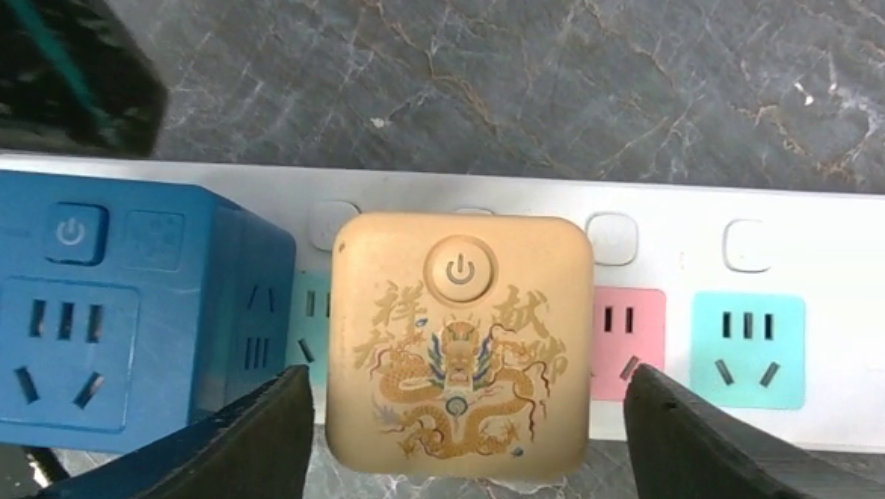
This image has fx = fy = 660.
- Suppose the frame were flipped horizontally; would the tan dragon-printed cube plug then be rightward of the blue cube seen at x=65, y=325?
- No
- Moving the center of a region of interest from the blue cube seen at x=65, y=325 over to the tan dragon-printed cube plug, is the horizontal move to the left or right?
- Right
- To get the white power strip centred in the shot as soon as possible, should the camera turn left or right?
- Right
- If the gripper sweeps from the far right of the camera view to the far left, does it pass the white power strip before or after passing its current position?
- Before
